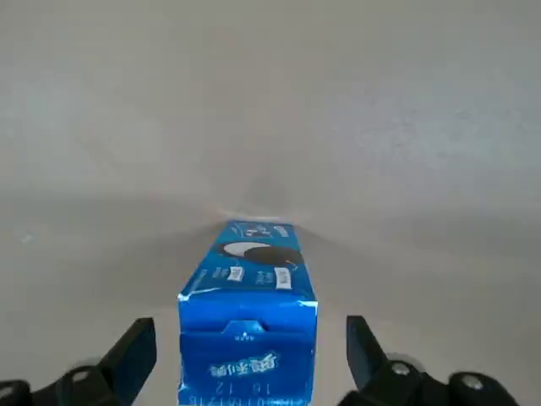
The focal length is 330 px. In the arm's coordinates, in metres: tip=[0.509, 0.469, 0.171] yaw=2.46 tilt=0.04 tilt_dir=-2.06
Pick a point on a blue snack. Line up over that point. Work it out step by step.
Blue snack: pixel (248, 331)
Spot straight below the gripper: (253, 319)
Gap right in the image ≈ -0.001 m
Gap up in the image ≈ 0.000 m
Image right, in the arm's axes = (cos(yaw), sin(yaw)) = (cos(2.46), sin(2.46)) = (-0.777, 0.630)
Image up, in the arm's axes = (-sin(yaw), cos(yaw)) = (-0.630, -0.777)
Move = gap right * image right + gap up * image up = -0.001 * (-0.777, 0.630) + 0.000 * (-0.630, -0.777) = (0.001, -0.001) m
Goal = tip + move = (0.509, 0.469) + (0.001, -0.001) = (0.510, 0.468) m
Distance to move = sqrt(0.001^2 + (-0.001)^2) = 0.001 m
Lined up before moving (within 0.02 m)? 0.001 < 0.02, so yes
